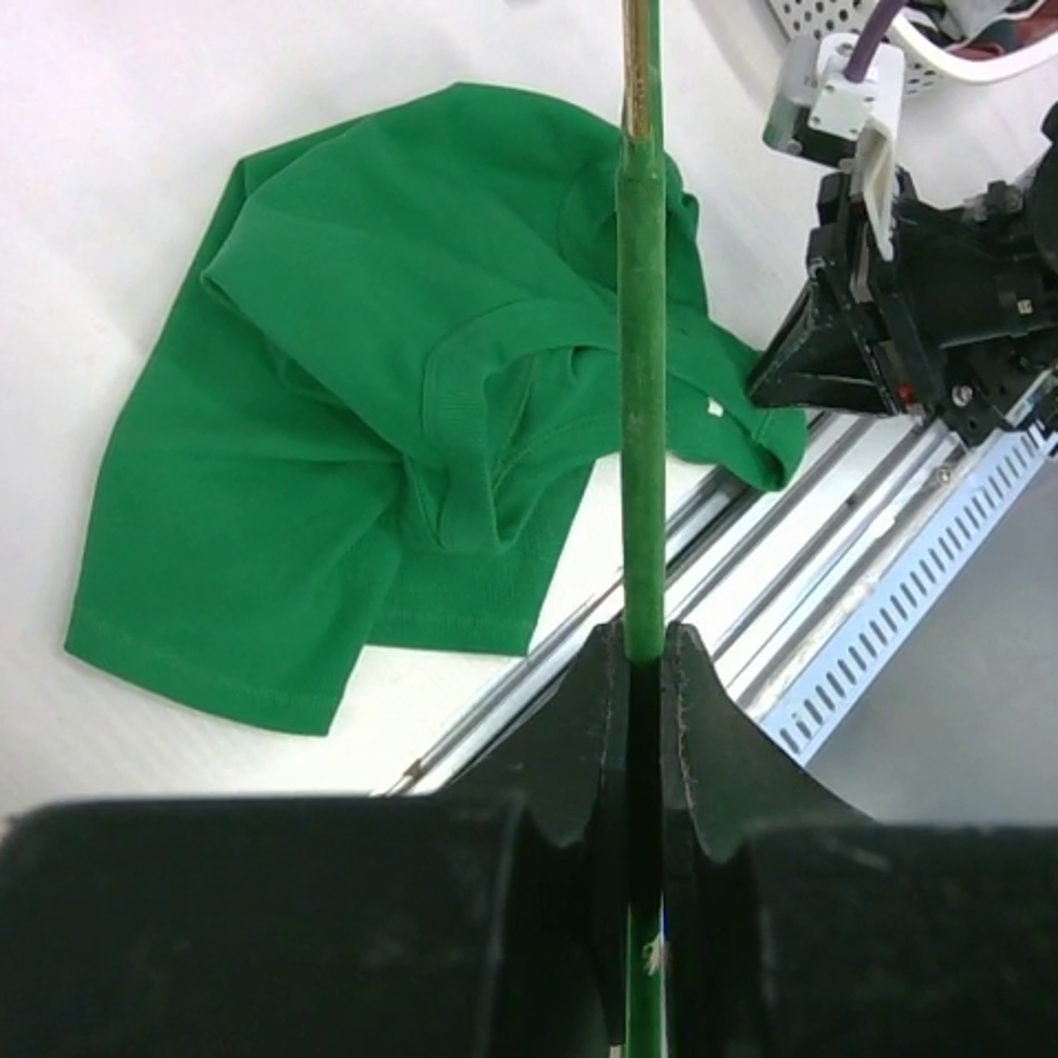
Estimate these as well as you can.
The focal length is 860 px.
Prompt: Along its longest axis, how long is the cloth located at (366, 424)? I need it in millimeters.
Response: Approx. 295 mm

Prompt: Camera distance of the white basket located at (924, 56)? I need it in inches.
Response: Approx. 17.6 in

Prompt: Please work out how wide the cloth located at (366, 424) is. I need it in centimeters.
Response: Approx. 19.0 cm

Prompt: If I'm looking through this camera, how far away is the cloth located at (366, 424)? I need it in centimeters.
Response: Approx. 33.8 cm

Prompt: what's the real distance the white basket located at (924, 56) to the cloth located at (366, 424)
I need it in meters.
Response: Approx. 0.348 m

